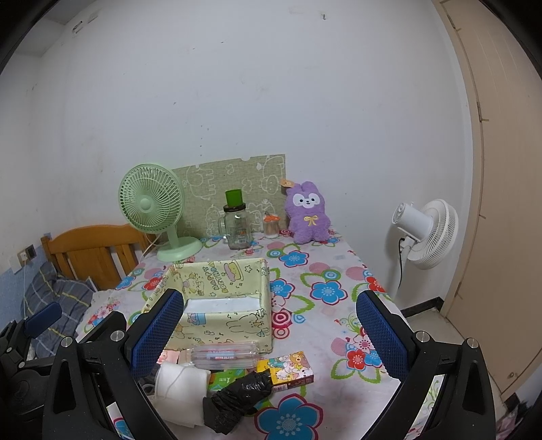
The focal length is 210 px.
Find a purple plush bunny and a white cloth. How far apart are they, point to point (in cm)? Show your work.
Purple plush bunny: pixel (304, 206), depth ≈ 66.2 cm
White cloth: pixel (181, 385), depth ≈ 19.7 cm
Offset in the image plane ≈ 35.7 cm
Depth offset = 66.2 − 19.7 = 46.5 cm
Straight-line distance = √(offset in the image plane² + depth offset²) = √(35.7² + 46.5²) = 58.6 cm
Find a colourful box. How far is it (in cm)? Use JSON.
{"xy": [290, 372], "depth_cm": 23.3}
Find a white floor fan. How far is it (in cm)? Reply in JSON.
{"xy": [430, 228], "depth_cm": 60.9}
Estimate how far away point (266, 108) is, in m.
0.640
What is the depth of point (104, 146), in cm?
62.8
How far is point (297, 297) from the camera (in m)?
0.419
